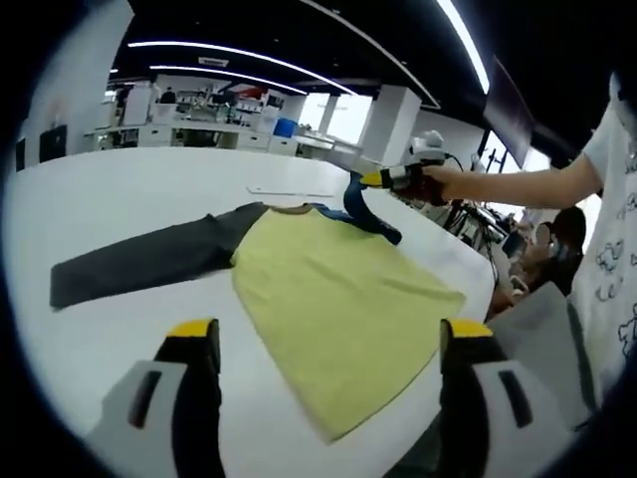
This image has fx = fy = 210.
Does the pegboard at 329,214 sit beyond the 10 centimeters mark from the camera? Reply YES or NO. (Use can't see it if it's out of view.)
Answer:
can't see it
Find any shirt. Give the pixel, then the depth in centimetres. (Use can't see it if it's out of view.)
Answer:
338,309, 26.3 centimeters
